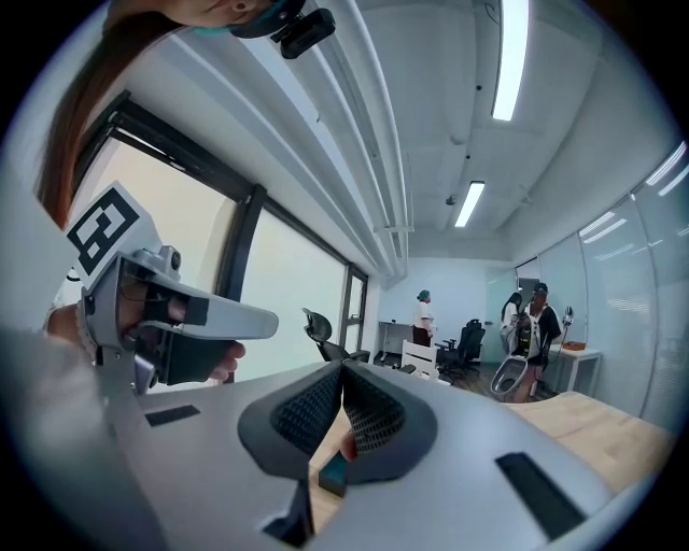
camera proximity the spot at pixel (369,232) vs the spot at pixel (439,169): the spot at pixel (369,232)
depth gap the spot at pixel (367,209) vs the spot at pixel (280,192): 0.43 metres
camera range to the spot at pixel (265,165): 0.67 metres
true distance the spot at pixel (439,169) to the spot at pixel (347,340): 3.05 metres
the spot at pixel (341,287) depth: 2.15 metres
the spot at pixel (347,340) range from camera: 2.40 metres
